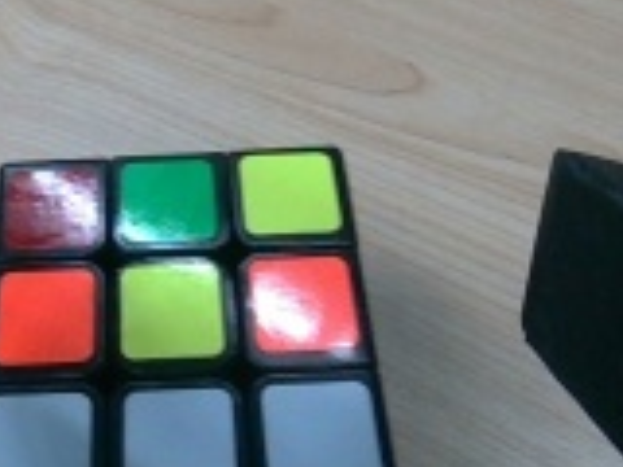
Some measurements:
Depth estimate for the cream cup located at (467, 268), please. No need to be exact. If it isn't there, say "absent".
absent
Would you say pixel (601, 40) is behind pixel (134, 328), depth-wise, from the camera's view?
yes
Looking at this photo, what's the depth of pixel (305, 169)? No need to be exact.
Roughly 5 inches from the viewpoint.
